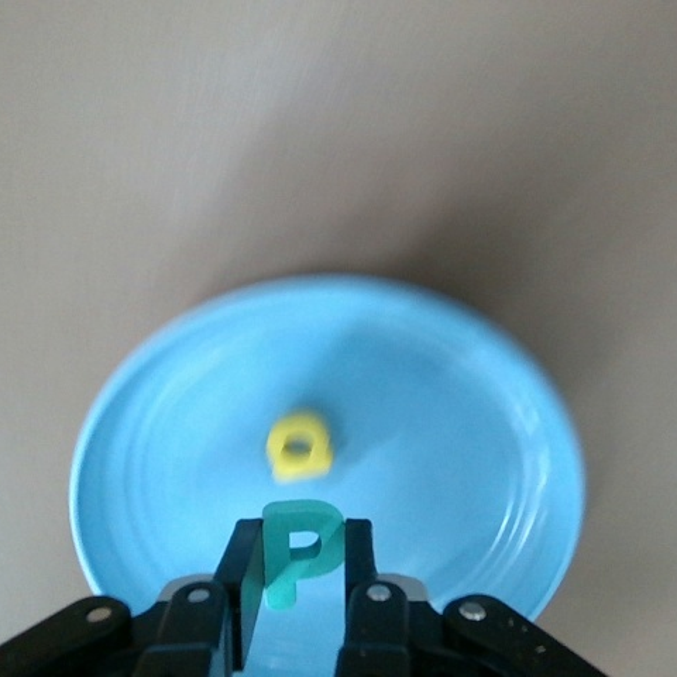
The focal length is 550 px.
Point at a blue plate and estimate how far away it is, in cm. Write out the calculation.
Position in the image: (454, 443)
Edges: (78, 441), (579, 449)
Size in the image = √((579 − 78)² + (449 − 441)²) = 501 px
Physical size ≈ 18.5 cm
Distance from the camera = focal length × physical size ÷ size in the image = 550 × 18.5 ÷ 501 = 20.3 cm
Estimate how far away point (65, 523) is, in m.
0.24
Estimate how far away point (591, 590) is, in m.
0.26
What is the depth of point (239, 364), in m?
0.21
